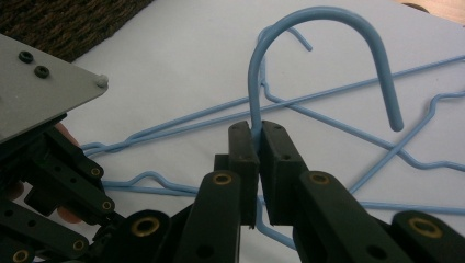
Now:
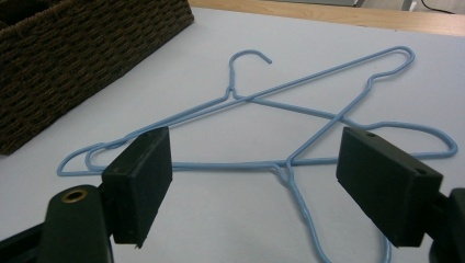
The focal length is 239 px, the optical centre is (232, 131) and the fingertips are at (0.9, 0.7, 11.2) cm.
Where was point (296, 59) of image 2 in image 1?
[343, 51]
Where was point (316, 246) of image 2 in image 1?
out of view
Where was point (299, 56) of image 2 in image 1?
[347, 46]
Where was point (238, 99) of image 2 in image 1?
[275, 102]
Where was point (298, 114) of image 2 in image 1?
[347, 135]
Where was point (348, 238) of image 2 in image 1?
out of view
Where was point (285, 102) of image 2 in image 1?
[332, 115]
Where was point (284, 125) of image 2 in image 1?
[331, 149]
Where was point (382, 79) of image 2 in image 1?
[447, 100]
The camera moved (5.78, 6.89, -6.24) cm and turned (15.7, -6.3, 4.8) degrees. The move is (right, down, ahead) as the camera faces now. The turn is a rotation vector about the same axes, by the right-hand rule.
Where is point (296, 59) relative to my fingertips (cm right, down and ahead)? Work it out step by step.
Match in image 1: (343, 51)
Lens distortion: small
Without the rotation = (343, 51) rotated by (-15.7, 6.3, -4.8) degrees = (365, 107)
Shift in x = 365 − 296 = 69 px
Pixels from centre = 365 − 232 = 133 px
Depth = (focal length × move right − pixels from centre × move ahead) / shift = (239 × 5.78 − 133 × (-6.24)) / 69 = (1381.42 − (-829.92)) / 69 = 2211.34 / 69 = 32.0 cm
Right of the camera = (x − centre x) × depth / focal length = (296 − 232) × 32.0 / 239 = 8.6 cm
Down from the camera = (y − centre y) × depth / focal length = (59 − 131) × 32.0 / 239 = -9.6 cm
Offset = (right, down, depth) − fingertips = (8.6, -9.6, 32.0) − (0.9, 0.7, 11.2) = (7.7, -10.3, 20.8) cm
Between the fingers? no
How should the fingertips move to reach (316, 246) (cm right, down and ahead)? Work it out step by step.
Match in image 1: out of view, so can't triangulate
Estimated depth ≈ 17.1 cm
Right of the camera = (x − centre x) × depth / focal length = (316 − 232) × 17.1 / 239 = 6.0 cm
Down from the camera = (y − centre y) × depth / focal length = (246 − 131) × 17.1 / 239 = 8.2 cm
Offset = (right, down, depth) − fingertips = (6.0, 8.2, 17.1) − (0.9, 0.7, 11.2) = (5.1, 7.5, 5.9) cm
Between the fingers? no
